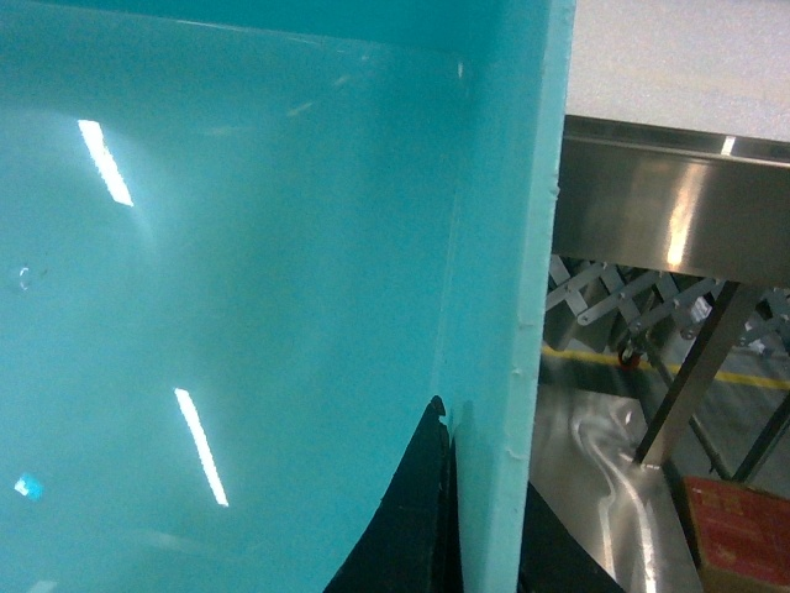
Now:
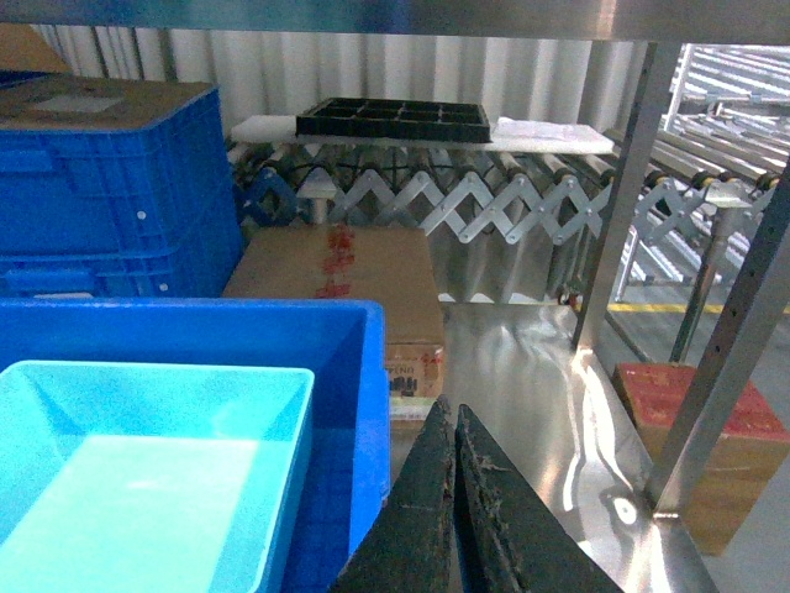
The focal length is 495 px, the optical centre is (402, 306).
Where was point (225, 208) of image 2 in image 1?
hidden
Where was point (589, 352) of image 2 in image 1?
[655, 468]
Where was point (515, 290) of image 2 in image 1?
[573, 337]
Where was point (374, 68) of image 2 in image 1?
hidden
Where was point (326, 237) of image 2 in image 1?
hidden
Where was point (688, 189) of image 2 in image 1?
out of view
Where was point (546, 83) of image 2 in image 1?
hidden
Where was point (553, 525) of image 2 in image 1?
on the gripper
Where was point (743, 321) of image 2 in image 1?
out of view
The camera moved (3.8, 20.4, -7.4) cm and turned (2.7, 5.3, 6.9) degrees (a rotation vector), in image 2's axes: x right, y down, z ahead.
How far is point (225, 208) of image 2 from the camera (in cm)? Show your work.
Same point in image 1: hidden, so can't triangulate
Depth ≈ 93.8 cm
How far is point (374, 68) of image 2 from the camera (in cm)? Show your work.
Same point in image 1: hidden, so can't triangulate
Depth ≈ 162.7 cm
